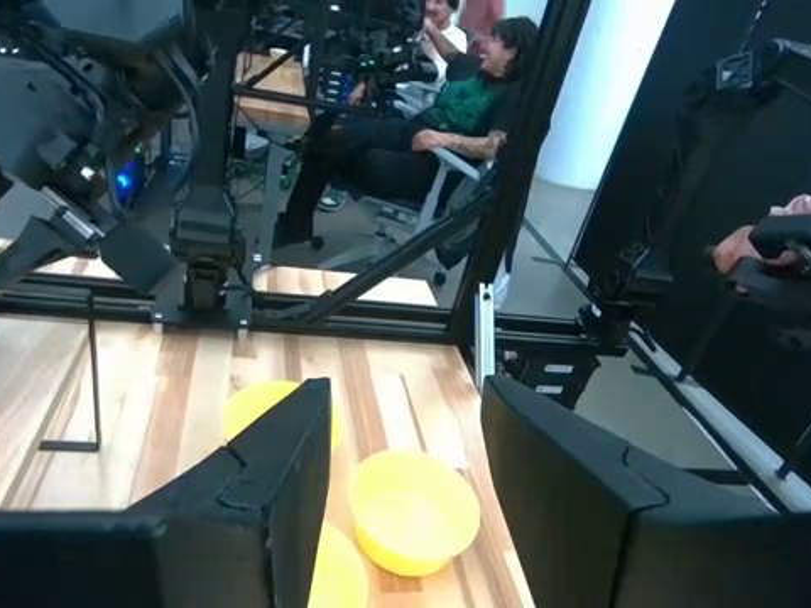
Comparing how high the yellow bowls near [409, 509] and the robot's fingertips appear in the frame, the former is lower.
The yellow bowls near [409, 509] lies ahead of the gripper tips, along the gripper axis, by 330 mm.
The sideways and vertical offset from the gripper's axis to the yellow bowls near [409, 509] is 34 mm to the right and 303 mm down.
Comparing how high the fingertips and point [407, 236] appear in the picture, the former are lower.
